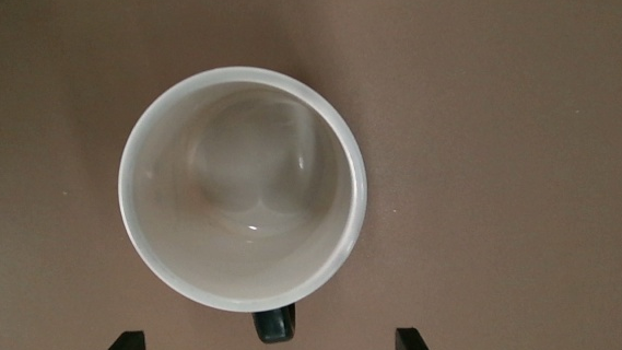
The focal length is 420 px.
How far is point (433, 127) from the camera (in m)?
0.24
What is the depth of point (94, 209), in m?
0.25
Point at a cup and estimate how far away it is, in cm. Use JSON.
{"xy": [243, 189], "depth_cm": 24.4}
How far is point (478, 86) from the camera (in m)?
0.23
